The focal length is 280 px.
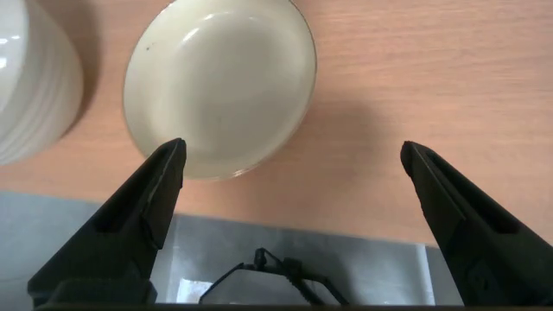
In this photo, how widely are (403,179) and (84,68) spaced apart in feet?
1.042

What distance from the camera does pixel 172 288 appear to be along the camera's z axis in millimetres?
1038

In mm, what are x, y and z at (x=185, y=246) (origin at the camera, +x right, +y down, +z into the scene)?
(-347, 346, 1057)

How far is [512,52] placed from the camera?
184 mm

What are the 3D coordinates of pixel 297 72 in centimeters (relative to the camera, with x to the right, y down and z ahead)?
(1.6, -6.4, 21.9)

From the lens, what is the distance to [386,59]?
0.205 metres

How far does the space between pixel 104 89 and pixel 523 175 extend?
0.340 m

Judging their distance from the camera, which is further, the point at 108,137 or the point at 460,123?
the point at 108,137

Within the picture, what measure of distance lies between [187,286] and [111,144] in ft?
3.134

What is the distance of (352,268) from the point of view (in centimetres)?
86.6

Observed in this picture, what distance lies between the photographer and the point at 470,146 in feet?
0.578

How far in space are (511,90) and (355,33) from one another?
0.110 m

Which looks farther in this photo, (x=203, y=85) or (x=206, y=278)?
(x=206, y=278)

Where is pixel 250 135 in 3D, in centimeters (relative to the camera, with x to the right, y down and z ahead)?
(-2.1, -1.5, 21.8)

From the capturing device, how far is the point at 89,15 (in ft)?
1.003

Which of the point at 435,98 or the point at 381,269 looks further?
the point at 381,269

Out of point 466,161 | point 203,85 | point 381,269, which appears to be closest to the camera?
point 466,161

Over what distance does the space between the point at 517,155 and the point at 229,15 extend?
0.241m

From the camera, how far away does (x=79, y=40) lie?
0.983 ft

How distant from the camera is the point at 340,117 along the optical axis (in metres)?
0.203

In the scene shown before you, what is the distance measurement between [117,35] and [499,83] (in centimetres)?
33.5

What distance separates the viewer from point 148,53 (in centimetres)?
24.0

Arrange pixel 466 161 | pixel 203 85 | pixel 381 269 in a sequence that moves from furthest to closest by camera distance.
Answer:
pixel 381 269 → pixel 203 85 → pixel 466 161
